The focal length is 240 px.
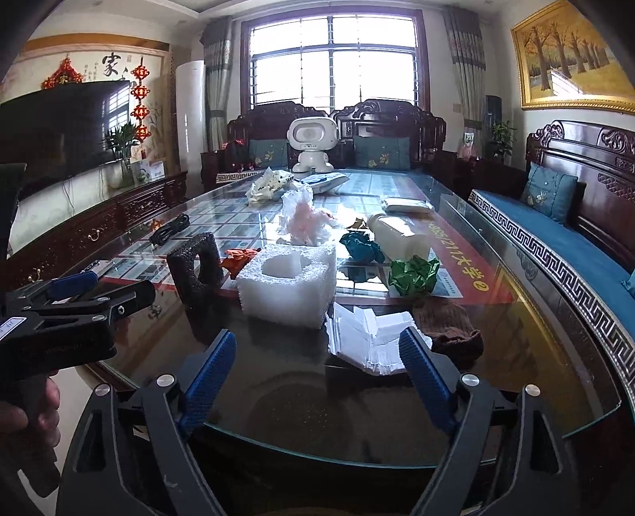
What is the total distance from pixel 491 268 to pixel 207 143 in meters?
2.872

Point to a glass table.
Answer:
[535, 357]

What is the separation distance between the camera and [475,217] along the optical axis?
0.566m

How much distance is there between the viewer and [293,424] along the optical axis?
147mm

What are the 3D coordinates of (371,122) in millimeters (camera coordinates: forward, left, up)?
(2004, -532, 1382)

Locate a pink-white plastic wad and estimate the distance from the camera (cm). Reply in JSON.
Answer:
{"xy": [306, 218], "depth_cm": 37.4}

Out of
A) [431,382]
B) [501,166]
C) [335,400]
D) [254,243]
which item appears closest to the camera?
[431,382]

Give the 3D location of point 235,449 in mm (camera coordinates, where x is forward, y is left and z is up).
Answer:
(128, 57, -128)

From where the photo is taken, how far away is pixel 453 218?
551 millimetres

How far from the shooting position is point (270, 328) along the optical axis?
0.778ft

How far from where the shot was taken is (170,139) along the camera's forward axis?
2167mm

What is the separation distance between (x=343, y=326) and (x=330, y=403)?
0.061 meters

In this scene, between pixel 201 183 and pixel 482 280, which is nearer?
pixel 482 280

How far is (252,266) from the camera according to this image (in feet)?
0.797

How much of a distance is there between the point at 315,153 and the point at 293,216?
93.4 centimetres

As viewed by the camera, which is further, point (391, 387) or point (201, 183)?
point (201, 183)

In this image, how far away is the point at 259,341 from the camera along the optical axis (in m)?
0.220

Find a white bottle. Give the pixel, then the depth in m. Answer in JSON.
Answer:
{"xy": [399, 236], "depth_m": 0.316}

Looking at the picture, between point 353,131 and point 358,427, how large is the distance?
243.8 centimetres

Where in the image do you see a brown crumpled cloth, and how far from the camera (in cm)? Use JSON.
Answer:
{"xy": [453, 326], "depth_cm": 21.3}

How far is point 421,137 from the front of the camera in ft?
6.286
